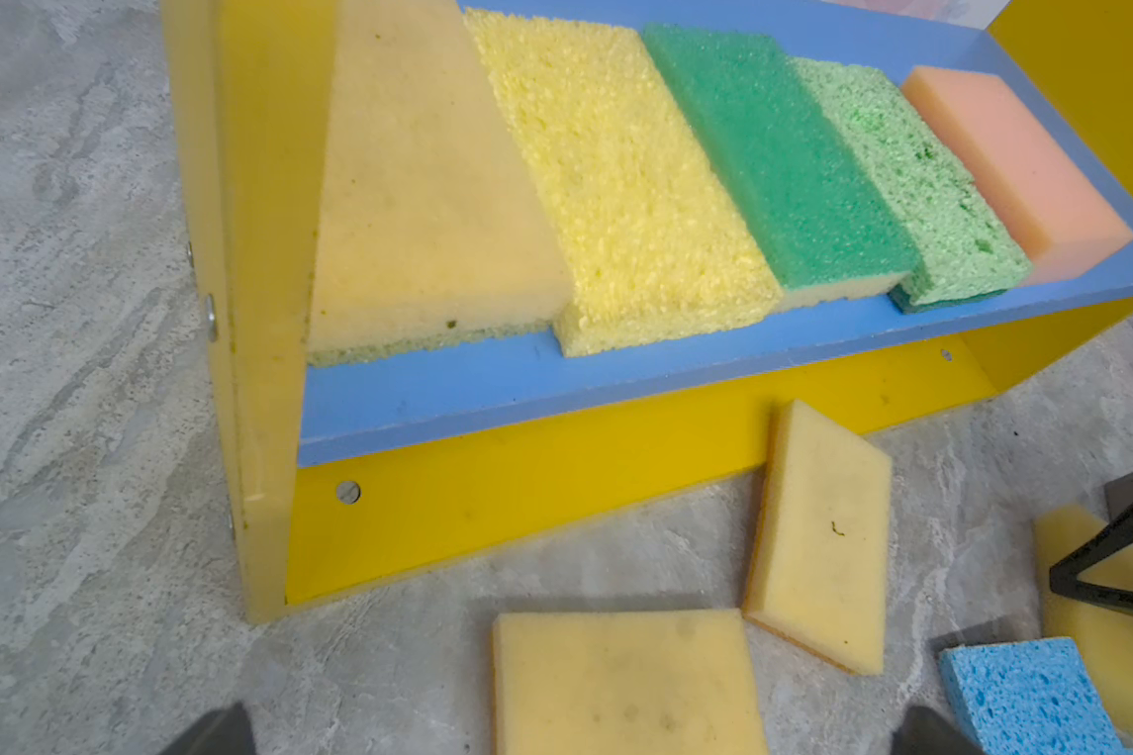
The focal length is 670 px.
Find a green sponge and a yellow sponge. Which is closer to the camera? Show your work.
Green sponge: at (833, 240), depth ≈ 22.6 cm
Yellow sponge: at (668, 265), depth ≈ 19.6 cm
Compare the depths: 19.6 < 22.6
Answer: yellow sponge
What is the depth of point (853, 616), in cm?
32.5
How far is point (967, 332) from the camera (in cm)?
49.6
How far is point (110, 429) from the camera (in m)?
0.268
